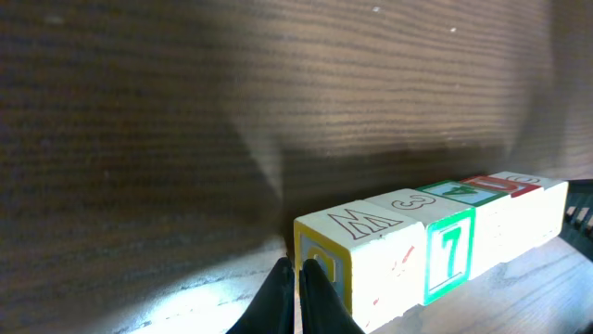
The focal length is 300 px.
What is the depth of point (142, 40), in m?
0.08
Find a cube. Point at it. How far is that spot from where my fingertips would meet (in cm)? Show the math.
Where the fingertips would meet: pixel (295, 274), depth ≈ 9.5 cm
Cube: pixel (446, 216), depth ≈ 9.5 cm
Ahead = object depth − fingertip depth = 9.5 − 9.5 = 0.0 cm
Right of the fingertips ≈ 4.8 cm
Down from the fingertips ≈ -1.8 cm
Distance = √(ahead² + right² + down²) = √(0.0² + 4.8² + (-1.8)²) = 5.1 cm
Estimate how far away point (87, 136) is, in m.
0.07
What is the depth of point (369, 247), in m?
0.08
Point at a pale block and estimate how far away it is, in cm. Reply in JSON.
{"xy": [486, 199], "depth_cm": 11.0}
